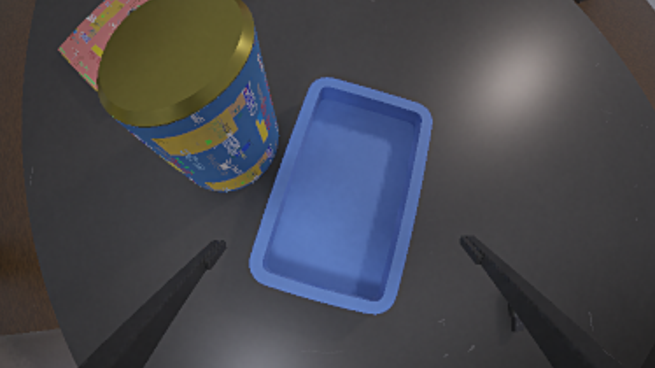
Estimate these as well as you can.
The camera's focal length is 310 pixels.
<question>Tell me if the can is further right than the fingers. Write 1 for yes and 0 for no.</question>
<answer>0</answer>
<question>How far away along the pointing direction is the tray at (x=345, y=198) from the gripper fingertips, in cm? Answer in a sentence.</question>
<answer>Looking down the gripper's axis, the fingertips are behind the tray by 6.9 centimeters.</answer>
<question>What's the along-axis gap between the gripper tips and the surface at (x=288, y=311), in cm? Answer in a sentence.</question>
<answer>The along-axis distance from the fingertips to the surface at (x=288, y=311) works out to 3.3 centimeters.</answer>
